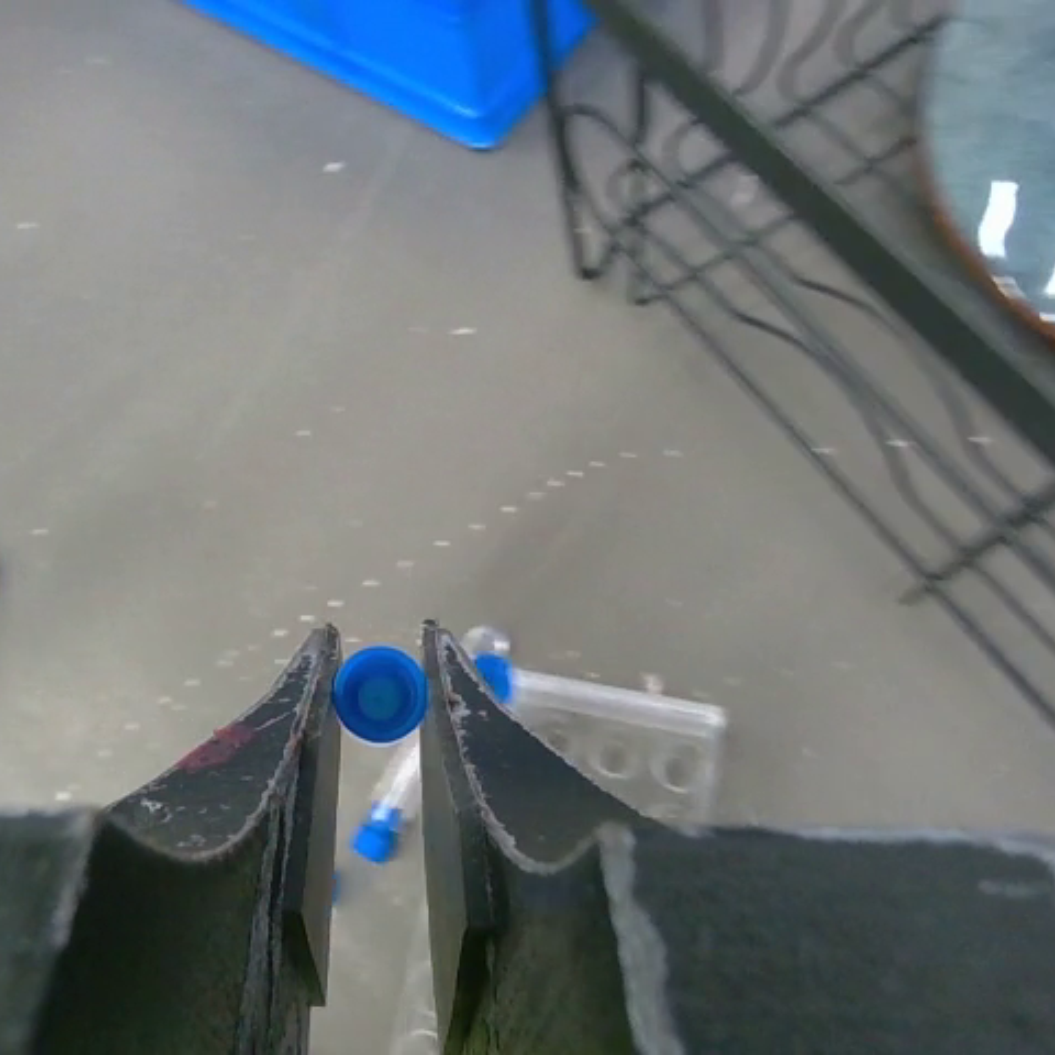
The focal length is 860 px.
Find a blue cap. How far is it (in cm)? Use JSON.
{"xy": [379, 686], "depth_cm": 12.9}
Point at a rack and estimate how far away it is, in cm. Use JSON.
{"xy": [741, 159], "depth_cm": 18.2}
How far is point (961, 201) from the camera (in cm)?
28.4
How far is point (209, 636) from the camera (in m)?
0.333
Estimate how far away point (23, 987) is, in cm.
3.0
